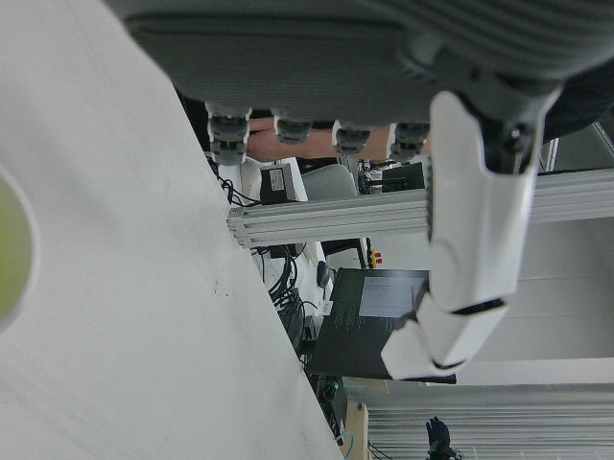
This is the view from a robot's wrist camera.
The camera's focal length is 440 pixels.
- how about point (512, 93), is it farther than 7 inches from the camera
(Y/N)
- N
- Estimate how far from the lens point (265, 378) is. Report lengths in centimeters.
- 79.8 centimeters.
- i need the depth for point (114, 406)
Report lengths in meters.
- Estimated at 0.413 meters.
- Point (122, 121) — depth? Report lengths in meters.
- The depth is 0.460 meters.
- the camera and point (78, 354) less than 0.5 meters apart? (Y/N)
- Y
